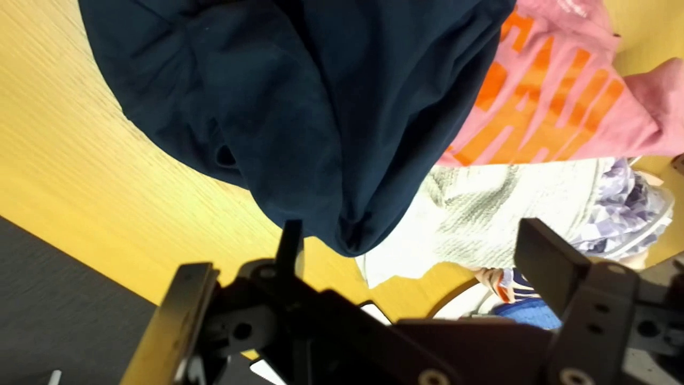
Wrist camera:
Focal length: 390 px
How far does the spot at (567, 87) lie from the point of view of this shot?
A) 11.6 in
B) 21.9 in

A) 11.6 in

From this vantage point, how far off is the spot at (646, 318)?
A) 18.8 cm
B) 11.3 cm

B) 11.3 cm

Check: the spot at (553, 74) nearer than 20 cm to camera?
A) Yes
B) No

B) No

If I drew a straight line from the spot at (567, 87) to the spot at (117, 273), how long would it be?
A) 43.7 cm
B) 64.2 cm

A) 43.7 cm

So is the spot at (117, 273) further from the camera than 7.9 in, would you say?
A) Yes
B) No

A) Yes

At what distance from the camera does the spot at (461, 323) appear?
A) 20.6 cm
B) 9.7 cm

B) 9.7 cm

